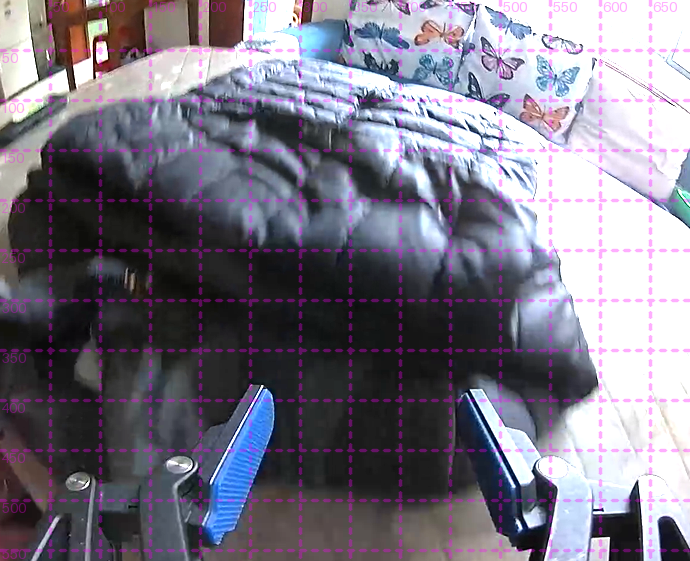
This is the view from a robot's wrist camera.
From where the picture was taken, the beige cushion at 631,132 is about 41.3 inches away.
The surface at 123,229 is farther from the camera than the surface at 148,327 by 0.9 inches.
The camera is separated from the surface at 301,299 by 6.1 inches.
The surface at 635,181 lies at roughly 44.5 inches from the camera.
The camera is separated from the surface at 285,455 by 5.5 inches.
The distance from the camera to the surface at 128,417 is 4.4 inches.
